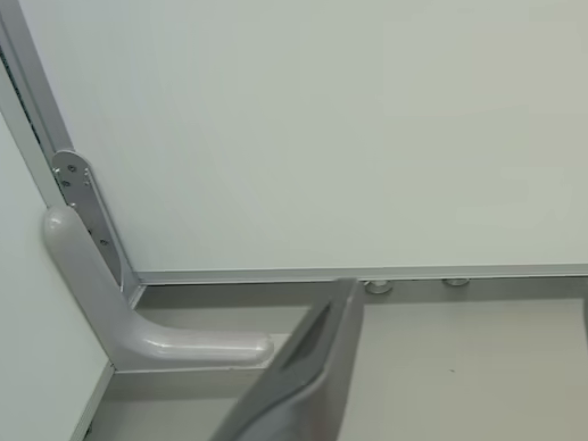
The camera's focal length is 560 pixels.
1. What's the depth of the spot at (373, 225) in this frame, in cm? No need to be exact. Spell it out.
Sixty-three centimetres
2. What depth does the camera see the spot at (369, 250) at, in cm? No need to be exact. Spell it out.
Sixty-five centimetres
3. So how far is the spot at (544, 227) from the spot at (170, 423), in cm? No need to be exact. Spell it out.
Forty-six centimetres
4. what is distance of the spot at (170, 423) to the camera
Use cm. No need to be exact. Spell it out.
Sixty-three centimetres
